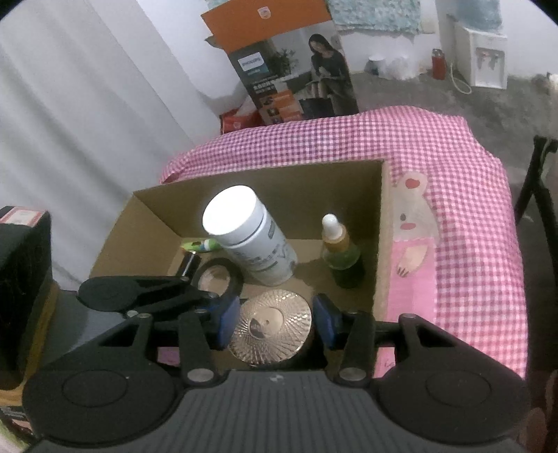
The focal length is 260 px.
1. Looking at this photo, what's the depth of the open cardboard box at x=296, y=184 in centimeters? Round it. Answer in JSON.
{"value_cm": 22}
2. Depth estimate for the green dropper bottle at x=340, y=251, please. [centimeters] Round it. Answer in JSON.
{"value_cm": 19}
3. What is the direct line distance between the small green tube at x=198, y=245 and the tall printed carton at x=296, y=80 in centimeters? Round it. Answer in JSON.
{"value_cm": 86}
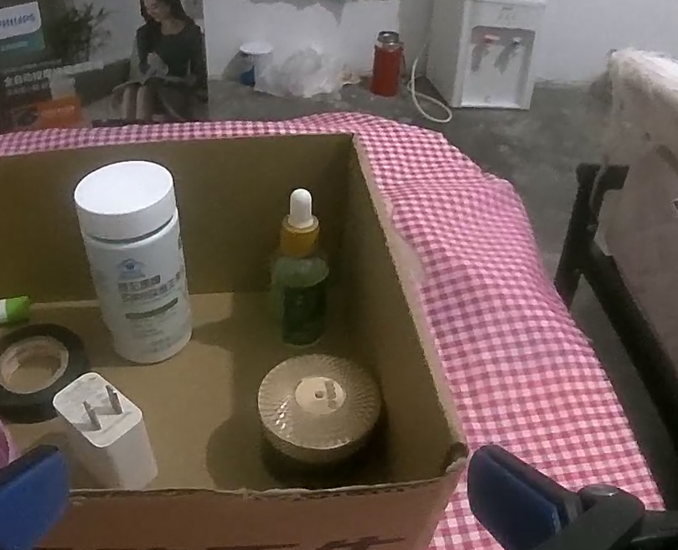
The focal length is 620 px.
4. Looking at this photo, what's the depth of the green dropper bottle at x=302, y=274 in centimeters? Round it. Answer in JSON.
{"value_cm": 33}
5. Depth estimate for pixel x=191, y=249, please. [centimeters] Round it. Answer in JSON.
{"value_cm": 36}
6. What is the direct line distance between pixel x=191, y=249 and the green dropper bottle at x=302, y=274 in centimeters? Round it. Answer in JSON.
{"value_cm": 8}
